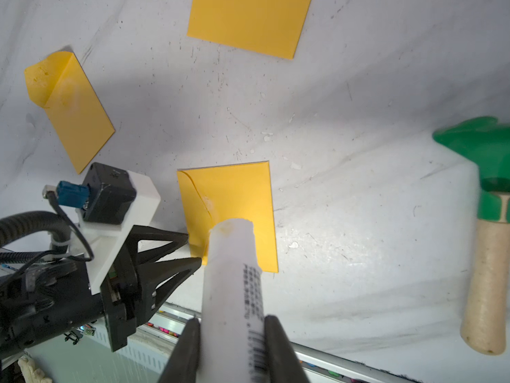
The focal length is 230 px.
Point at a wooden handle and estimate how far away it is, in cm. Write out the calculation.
Pixel: (484, 320)
Opposite edges: (482, 352), (492, 222)
Span in pixels = √((492 - 482)² + (352 - 222)²) = 130 px
Actual span ≈ 8.7 cm
Depth = focal length × actual span / span in pixels = 230 × 8.7 / 130 = 15.4 cm
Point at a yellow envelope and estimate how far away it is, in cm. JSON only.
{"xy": [59, 86], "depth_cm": 32.7}
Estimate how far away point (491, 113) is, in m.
0.15
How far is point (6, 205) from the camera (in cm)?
49.1
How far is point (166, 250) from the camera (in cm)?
26.9
